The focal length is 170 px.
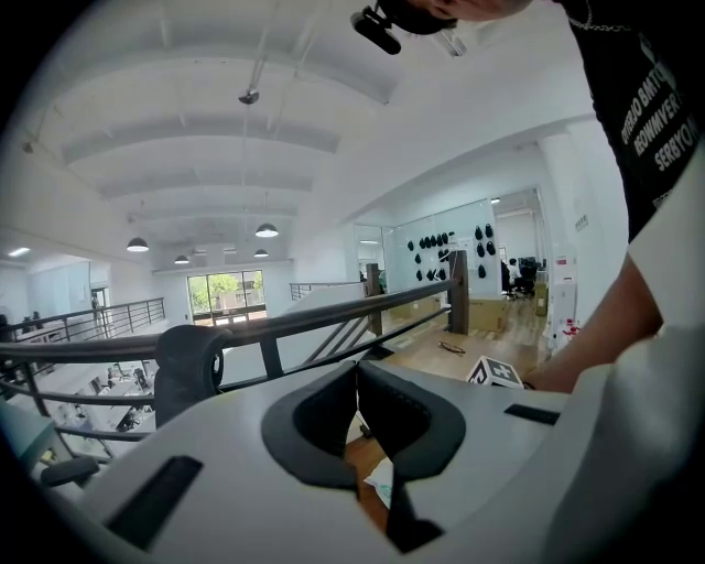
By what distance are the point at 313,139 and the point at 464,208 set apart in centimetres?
317.6

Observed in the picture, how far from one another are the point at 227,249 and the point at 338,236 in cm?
413.0

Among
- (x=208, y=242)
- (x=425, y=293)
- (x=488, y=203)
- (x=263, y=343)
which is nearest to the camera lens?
(x=263, y=343)

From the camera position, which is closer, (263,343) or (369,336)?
(263,343)

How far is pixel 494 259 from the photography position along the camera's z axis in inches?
97.23

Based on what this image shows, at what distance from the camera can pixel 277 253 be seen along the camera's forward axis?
19.300 ft

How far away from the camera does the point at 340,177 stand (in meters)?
2.781

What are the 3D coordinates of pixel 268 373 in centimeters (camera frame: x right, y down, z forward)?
(-31.8, 35.0, 53.6)

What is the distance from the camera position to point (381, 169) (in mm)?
1969

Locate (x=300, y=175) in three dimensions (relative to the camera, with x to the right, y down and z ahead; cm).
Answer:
(-129.2, -254.9, 355.5)

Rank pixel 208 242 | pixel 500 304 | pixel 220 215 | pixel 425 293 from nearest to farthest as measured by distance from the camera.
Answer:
1. pixel 425 293
2. pixel 500 304
3. pixel 220 215
4. pixel 208 242

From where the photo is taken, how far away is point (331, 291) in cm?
224.0

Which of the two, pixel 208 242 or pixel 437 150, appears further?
pixel 208 242

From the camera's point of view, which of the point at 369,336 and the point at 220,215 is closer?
the point at 369,336

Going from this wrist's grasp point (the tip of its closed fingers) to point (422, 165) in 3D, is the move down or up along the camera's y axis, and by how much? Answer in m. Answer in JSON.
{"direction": "up", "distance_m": 1.276}

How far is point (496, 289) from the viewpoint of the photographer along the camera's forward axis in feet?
8.183

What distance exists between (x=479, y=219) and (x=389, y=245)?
2.221 m

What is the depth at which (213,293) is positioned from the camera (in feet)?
16.328

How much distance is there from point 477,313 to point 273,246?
6.265m

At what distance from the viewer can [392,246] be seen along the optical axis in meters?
4.313

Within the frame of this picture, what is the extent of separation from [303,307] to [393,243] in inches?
124.30

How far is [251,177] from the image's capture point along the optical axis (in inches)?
123.11

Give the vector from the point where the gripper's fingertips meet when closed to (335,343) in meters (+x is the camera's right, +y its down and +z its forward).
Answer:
(-0.248, 0.779, 2.017)

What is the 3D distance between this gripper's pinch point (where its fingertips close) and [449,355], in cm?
74.6

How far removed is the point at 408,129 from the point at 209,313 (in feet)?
25.036

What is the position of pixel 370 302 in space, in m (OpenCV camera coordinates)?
(0.082, 0.105, 0.789)

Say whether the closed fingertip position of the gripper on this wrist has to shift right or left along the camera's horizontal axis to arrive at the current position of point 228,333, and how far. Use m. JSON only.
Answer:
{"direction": "left", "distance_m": 0.297}
